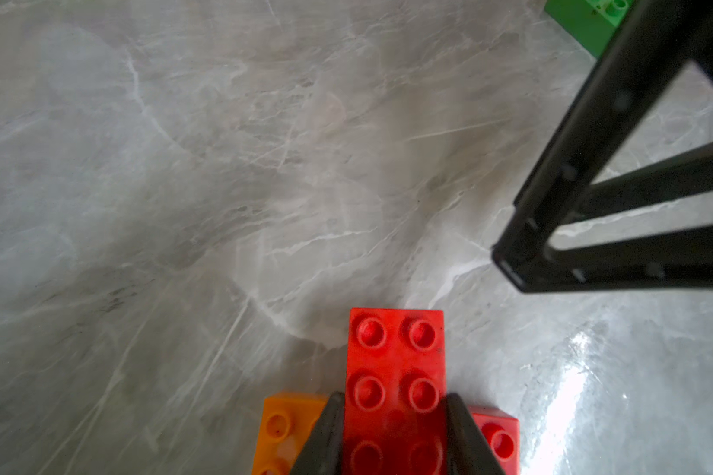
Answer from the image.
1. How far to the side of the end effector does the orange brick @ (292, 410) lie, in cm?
3.8 cm left
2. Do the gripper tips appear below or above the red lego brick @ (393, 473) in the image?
above
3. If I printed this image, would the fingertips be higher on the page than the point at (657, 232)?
no
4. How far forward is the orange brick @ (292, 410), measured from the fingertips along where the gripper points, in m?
approximately 0.010 m
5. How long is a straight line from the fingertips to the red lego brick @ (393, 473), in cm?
approximately 1.7 cm
